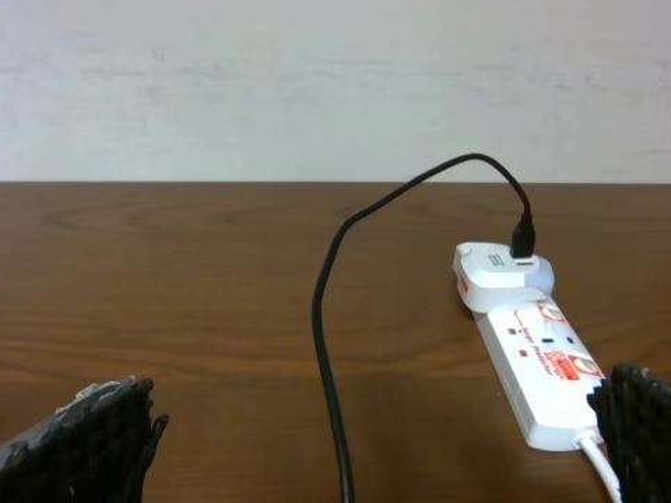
Q1. Is the spot at column 572, row 67 less than 1300mm out from the lens?
A1. yes

Q2. Is the spot at column 141, row 157 less than 270mm out from the lens?
A2. no

Q3. Is the spot at column 2, row 56 less than 420mm out from the lens?
A3. no

Q4. Is the spot at column 52, row 182 less than 2000mm out from the lens?
A4. yes

Q5. Is the spot at column 276, row 249 less than 600mm out from the lens?
A5. yes

